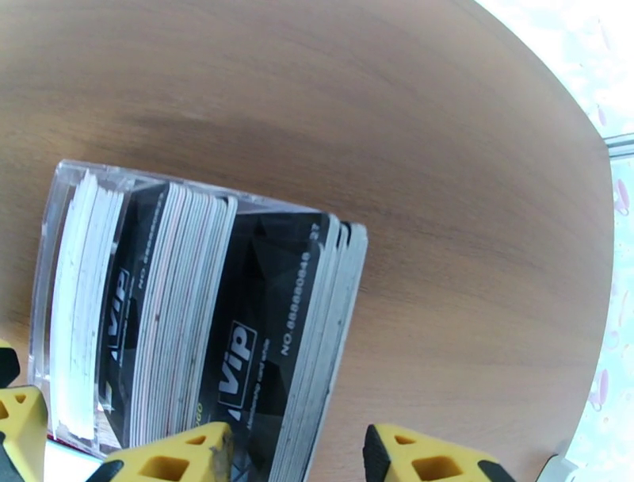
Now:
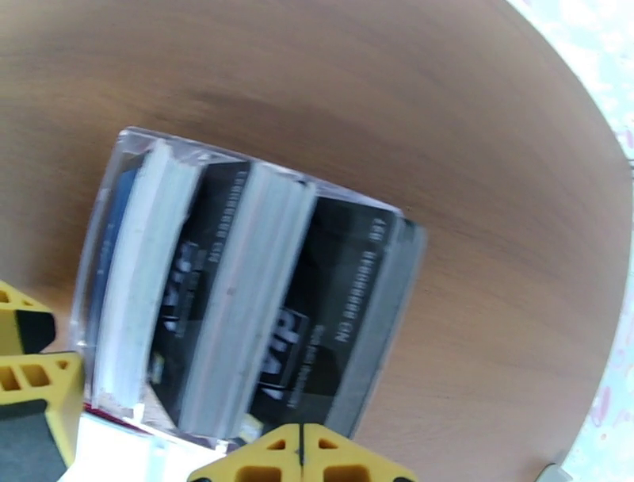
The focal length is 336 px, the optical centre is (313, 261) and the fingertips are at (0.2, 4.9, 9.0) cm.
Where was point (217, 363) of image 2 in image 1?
[155, 391]
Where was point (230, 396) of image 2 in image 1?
[173, 423]
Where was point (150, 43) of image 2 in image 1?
[91, 74]
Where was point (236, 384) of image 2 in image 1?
[177, 410]
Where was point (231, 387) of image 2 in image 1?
[173, 414]
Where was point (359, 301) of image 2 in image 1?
[297, 309]
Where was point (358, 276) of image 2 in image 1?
[297, 282]
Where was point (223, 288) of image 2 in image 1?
[150, 315]
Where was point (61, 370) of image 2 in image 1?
[19, 403]
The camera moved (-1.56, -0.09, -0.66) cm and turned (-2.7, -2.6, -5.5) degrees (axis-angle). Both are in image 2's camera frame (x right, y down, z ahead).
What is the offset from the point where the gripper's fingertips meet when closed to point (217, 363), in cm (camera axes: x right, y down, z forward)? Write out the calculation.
In image 1: (155, 391)
Lens distortion: too large to triangulate
Depth by eye ≈ 9.2 cm
Right of the camera ≈ -2.8 cm
Down from the camera ≈ 3.0 cm
From the fingertips = (right, down, depth) - fingertips = (-2.8, 3.0, 9.2) - (0.2, 4.9, 9.0) = (-3.0, -1.9, 0.2) cm
If I closed now, would that point be between the fingertips? maybe
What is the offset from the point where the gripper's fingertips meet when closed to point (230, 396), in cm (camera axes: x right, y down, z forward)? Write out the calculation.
In image 1: (173, 423)
Lens distortion: too large to triangulate
Depth by eye ≈ 9.5 cm
Right of the camera ≈ -2.6 cm
Down from the camera ≈ 4.2 cm
From the fingertips = (right, down, depth) - fingertips = (-2.6, 4.2, 9.5) - (0.2, 4.9, 9.0) = (-2.8, -0.7, 0.5) cm
If I closed now, would that point be between the fingertips? maybe
